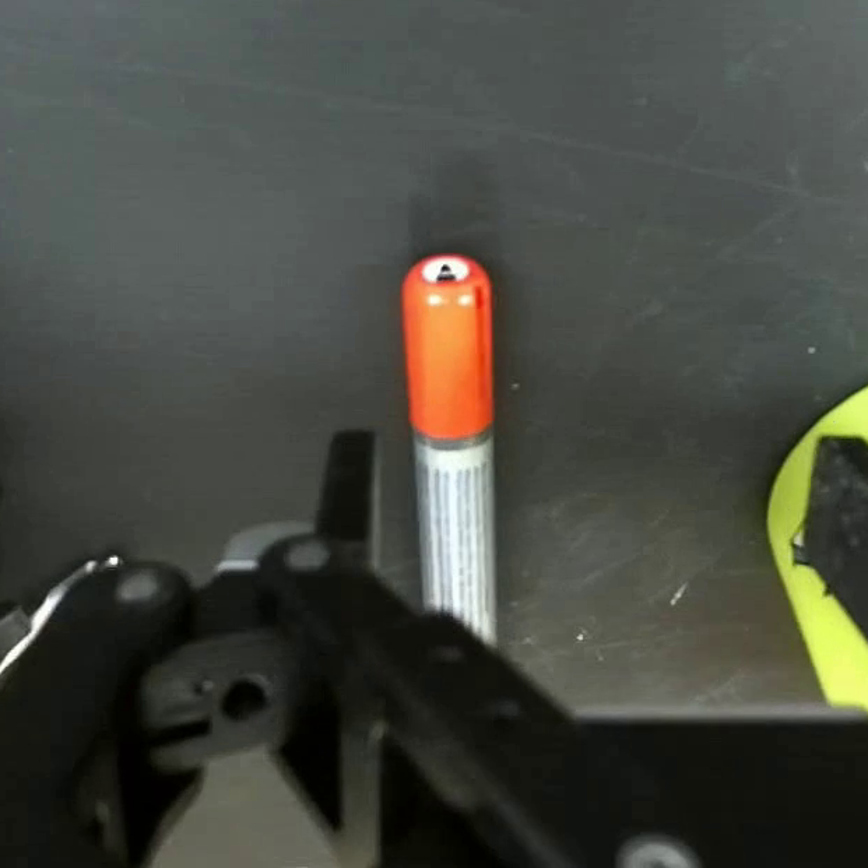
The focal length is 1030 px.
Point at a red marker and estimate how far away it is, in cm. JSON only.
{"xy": [447, 341], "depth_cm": 20.7}
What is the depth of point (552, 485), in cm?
25.0
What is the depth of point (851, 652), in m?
0.205
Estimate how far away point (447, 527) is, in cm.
24.0
